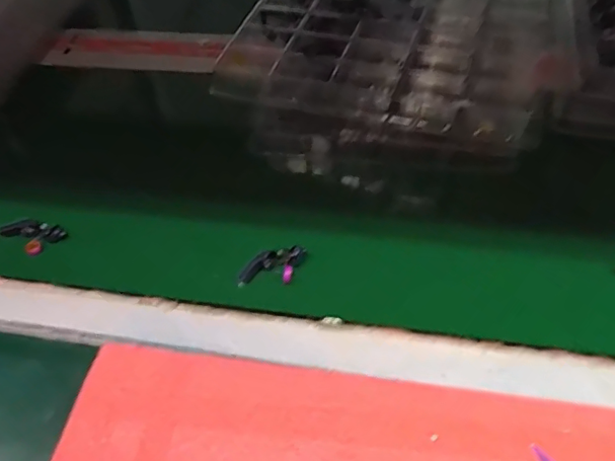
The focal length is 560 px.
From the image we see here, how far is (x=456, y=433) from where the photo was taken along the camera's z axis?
13.67 inches

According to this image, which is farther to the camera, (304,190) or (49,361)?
(304,190)

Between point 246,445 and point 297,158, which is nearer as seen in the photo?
point 246,445

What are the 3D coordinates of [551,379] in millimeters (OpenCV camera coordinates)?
(155, 94, 371)

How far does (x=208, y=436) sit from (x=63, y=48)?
0.566 meters

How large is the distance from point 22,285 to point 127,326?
0.110 meters

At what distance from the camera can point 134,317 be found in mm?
427

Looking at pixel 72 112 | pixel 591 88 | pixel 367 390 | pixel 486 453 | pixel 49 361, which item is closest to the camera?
pixel 486 453

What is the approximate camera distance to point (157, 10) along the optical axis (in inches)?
41.68

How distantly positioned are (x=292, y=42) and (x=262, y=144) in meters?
0.103

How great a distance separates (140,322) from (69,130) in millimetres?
953

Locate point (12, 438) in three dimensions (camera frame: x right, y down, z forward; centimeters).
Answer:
(-19.5, 13.7, 37.4)

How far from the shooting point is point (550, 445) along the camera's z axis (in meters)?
0.340

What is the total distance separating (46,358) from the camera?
411 millimetres

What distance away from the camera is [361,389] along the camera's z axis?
372 millimetres

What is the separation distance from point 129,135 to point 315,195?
3.265ft

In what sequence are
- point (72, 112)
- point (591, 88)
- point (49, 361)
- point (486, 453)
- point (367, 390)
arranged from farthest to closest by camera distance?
point (72, 112), point (591, 88), point (49, 361), point (367, 390), point (486, 453)

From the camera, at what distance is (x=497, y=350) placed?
391mm

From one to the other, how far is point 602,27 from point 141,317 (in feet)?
1.603

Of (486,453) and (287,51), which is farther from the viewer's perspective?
(287,51)

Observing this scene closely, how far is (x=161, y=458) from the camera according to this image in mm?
350

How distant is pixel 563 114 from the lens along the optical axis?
50.3 cm

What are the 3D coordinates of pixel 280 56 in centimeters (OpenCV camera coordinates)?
(-2.6, -16.7, 52.5)
